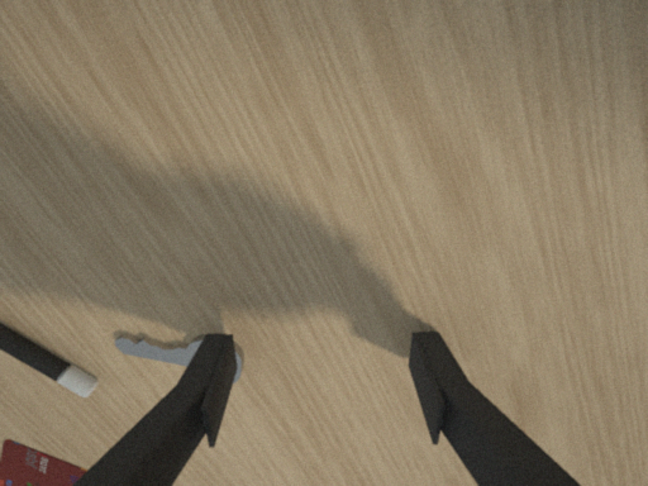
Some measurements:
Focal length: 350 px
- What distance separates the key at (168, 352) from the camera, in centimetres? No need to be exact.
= 13
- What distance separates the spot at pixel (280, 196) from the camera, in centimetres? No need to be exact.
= 10
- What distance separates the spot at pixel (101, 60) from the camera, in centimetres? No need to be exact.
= 9
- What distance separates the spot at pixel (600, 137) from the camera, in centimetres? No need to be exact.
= 9
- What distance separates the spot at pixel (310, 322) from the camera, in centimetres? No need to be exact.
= 12
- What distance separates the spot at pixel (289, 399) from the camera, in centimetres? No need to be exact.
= 14
